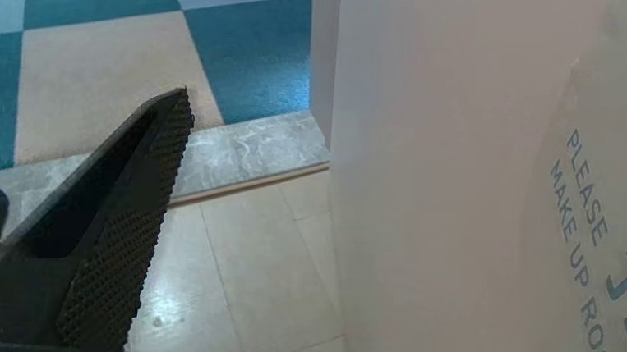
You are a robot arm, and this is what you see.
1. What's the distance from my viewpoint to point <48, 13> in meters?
1.90
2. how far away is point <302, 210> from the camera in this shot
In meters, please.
1.26
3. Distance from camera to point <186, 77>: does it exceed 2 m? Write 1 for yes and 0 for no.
0
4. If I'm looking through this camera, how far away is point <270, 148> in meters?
1.40
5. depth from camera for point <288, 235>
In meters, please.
1.21
